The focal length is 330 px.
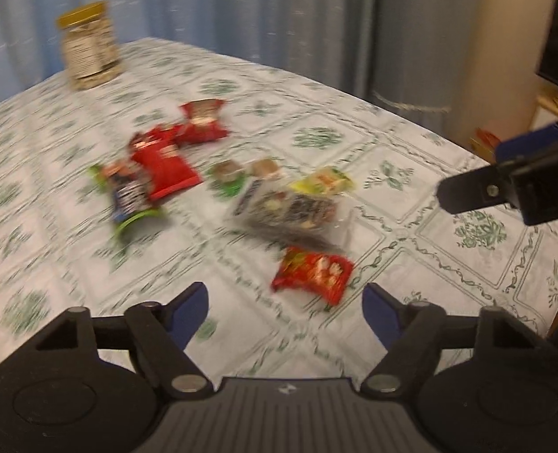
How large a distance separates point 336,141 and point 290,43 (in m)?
1.034

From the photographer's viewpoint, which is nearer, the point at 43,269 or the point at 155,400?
the point at 155,400

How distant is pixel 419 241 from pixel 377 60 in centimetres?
121.2

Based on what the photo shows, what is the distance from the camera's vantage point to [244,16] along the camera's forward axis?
820mm

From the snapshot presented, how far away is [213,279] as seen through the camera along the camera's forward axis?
210 millimetres

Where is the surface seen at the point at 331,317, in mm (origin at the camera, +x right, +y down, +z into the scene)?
(30, 53, 188)

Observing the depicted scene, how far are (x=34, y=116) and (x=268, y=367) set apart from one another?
1.710 ft

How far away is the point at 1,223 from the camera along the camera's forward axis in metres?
0.247

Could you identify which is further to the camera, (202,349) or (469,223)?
(469,223)

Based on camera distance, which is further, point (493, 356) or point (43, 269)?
point (43, 269)

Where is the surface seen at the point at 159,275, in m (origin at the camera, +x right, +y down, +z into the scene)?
(-0.080, 0.034, 0.212)

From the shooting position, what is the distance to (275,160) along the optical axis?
0.974 feet

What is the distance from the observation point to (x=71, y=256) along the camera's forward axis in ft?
0.730

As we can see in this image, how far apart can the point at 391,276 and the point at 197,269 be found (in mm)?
127

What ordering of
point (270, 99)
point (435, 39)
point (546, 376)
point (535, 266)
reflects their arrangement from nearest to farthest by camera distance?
point (546, 376) < point (535, 266) < point (270, 99) < point (435, 39)

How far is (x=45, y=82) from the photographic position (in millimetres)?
540

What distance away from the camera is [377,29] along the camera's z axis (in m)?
1.101

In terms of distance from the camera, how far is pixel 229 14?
32.53 inches

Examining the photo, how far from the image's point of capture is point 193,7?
785 mm

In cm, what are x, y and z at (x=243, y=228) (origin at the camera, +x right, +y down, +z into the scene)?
(-2.4, 0.1, 22.6)

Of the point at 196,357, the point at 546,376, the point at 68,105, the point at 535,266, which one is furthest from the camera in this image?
the point at 68,105

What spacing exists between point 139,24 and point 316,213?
751mm

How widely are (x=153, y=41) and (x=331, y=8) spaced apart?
0.751 meters
